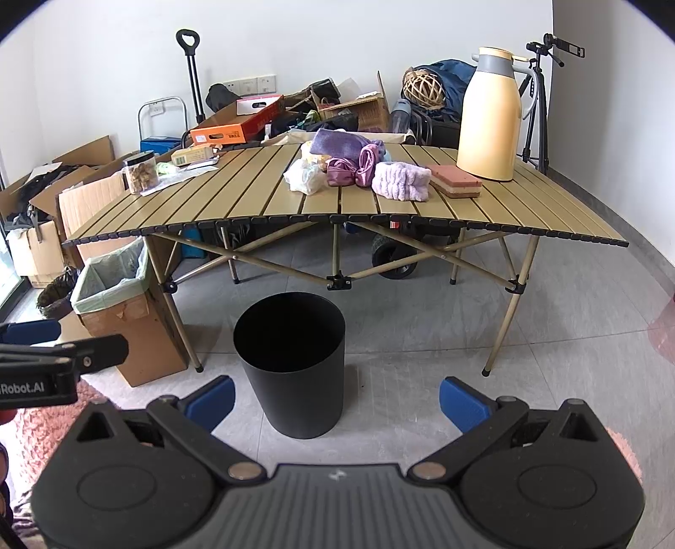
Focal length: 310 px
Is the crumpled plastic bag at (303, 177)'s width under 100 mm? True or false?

true

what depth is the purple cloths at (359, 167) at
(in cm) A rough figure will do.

It's roughly 54 cm from the lens.

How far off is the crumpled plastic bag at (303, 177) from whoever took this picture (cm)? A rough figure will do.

Roughly 49 cm from the viewpoint.

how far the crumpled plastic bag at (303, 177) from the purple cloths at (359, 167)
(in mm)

About 119 mm.

